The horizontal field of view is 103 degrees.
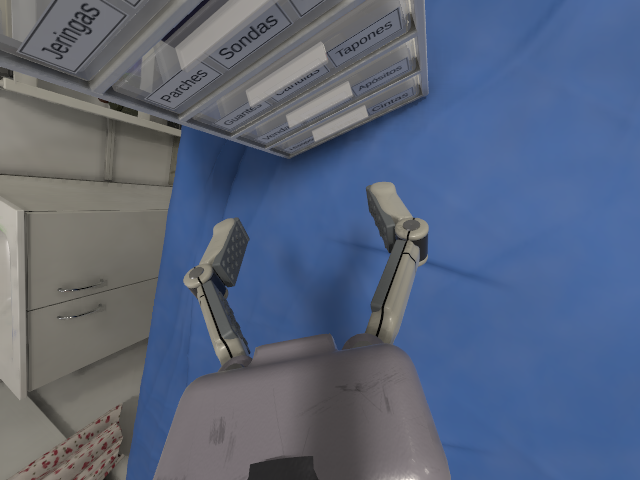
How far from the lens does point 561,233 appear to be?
0.239m

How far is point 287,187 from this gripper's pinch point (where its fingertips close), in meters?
0.230

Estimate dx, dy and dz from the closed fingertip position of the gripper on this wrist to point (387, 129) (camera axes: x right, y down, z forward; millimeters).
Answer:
(83, -115, 159)

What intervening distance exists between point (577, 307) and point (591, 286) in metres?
0.023

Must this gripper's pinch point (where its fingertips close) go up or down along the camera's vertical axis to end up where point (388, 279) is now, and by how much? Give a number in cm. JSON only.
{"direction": "down", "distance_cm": 2.0}

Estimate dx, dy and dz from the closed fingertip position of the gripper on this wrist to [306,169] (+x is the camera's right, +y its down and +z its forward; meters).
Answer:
(-0.010, -0.083, 0.204)

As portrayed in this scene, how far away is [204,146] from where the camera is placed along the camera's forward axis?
395 mm

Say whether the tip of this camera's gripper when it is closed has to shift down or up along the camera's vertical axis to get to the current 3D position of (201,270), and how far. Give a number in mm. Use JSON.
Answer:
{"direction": "down", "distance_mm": 21}

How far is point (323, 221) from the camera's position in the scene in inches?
13.05

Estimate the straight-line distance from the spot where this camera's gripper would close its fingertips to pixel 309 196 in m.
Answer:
0.213

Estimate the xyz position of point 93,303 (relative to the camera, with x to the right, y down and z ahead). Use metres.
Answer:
(-0.786, 0.220, 0.895)

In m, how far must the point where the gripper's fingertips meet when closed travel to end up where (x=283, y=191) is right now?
0.232

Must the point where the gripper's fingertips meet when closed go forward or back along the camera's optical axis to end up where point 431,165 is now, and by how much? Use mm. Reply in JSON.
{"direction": "forward", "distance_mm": 147}

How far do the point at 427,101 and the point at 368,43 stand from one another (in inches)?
5.24

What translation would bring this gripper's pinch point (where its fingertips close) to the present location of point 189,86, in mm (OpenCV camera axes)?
(-72, -86, 29)

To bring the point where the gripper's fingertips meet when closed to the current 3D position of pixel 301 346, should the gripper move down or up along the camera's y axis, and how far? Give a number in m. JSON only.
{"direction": "down", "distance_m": 0.034}

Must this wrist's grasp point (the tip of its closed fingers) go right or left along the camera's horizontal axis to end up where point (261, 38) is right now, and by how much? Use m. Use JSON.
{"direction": "left", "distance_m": 0.024}

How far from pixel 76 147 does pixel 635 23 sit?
60.78 inches

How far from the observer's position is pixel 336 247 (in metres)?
0.330

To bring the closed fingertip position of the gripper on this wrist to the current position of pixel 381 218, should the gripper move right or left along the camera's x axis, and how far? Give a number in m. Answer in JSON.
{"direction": "right", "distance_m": 0.033}
